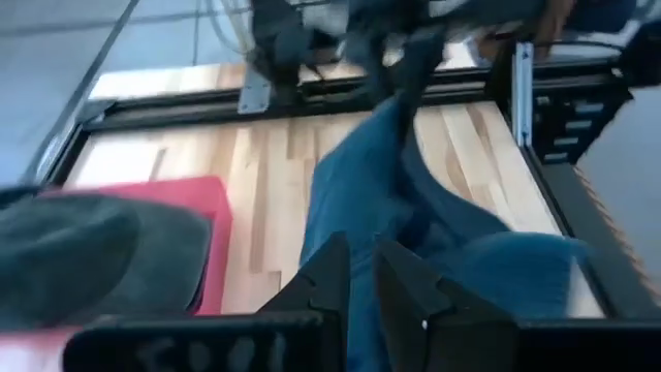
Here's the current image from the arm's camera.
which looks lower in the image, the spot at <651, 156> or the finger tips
the finger tips

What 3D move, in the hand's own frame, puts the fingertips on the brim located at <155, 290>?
left: 20.6 centimeters, down: 17.4 centimeters, forward: 20.7 centimeters

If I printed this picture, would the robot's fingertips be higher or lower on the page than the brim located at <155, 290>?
higher

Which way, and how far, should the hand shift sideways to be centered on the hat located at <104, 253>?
left: 24.9 centimeters

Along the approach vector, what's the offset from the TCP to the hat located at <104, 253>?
20.4 centimeters

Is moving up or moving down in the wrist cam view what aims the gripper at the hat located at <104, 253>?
down

